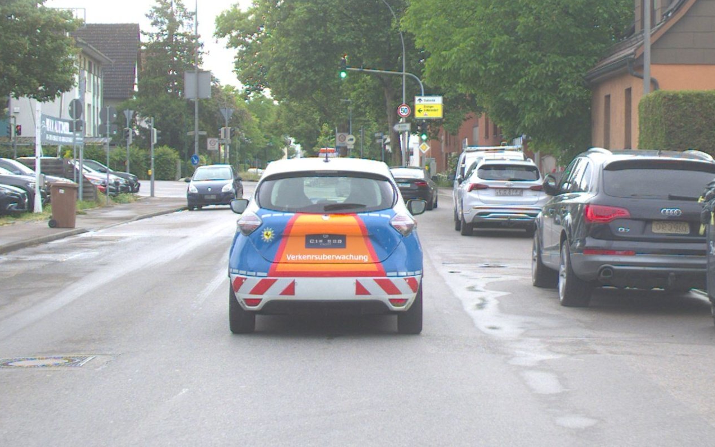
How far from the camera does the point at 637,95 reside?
4640 centimetres

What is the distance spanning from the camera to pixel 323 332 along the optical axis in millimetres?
16055

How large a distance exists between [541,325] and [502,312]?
147 cm

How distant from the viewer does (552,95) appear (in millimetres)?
51133

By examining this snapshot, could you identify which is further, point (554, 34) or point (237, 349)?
point (554, 34)

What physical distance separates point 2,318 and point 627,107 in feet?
104

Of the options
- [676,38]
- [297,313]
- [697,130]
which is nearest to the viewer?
[297,313]

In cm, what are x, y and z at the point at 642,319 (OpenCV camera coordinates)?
(296, 99, 1990)

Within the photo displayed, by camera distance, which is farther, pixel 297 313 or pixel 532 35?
pixel 532 35

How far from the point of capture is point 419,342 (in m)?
16.4

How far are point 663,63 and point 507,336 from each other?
24928 millimetres

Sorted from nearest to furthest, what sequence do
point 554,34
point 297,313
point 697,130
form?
1. point 297,313
2. point 697,130
3. point 554,34

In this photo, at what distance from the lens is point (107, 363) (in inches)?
595

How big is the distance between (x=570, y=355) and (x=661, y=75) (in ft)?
87.7

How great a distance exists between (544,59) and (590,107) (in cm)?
178

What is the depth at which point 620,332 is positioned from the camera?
60.3 feet

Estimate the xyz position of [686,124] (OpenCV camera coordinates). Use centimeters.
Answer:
(653, -194, 3799)

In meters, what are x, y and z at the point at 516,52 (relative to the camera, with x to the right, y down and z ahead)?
(4.26, -4.54, 51.22)

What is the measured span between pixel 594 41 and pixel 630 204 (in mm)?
32187

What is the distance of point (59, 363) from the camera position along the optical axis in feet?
50.6

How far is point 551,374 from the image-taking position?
1435 centimetres

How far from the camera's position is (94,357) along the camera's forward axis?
15757mm

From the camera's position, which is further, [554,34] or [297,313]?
[554,34]
